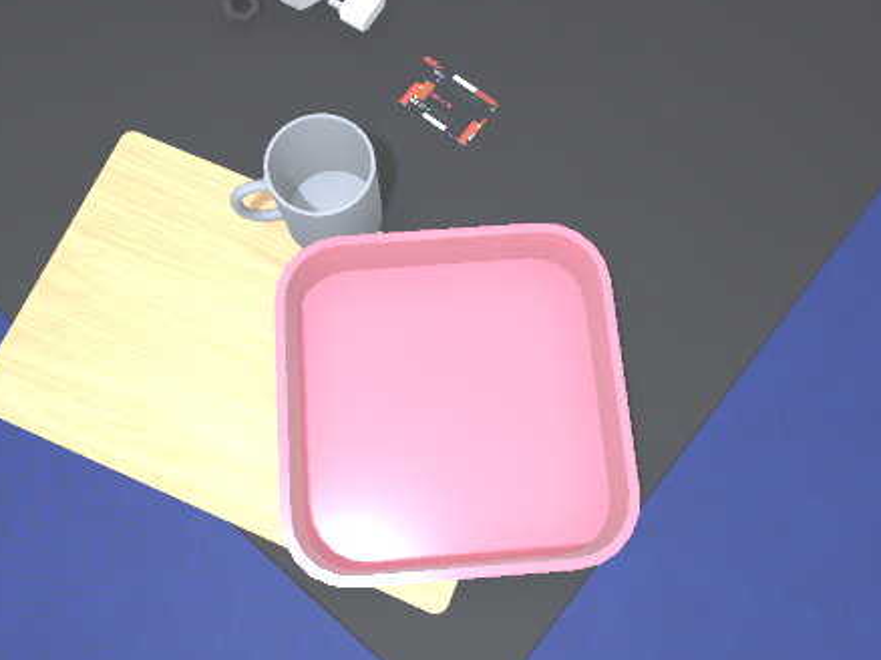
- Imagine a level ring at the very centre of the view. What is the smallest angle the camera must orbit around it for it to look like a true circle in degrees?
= 14
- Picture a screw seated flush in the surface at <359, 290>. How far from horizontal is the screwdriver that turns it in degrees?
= 90
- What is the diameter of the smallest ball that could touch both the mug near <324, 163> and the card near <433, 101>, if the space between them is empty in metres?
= 0.08
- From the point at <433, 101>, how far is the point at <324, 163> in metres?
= 0.12
